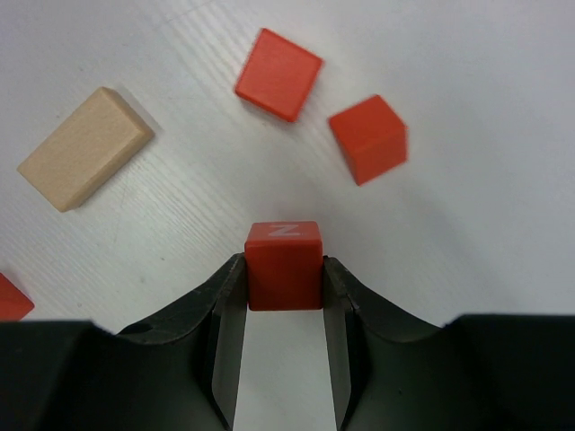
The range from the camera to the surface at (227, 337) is 99 millimetres.
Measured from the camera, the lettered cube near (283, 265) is 133 millimetres away.
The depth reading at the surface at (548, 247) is 197 millimetres.
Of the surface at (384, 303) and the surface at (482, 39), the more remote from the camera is the surface at (482, 39).
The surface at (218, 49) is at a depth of 172 millimetres.
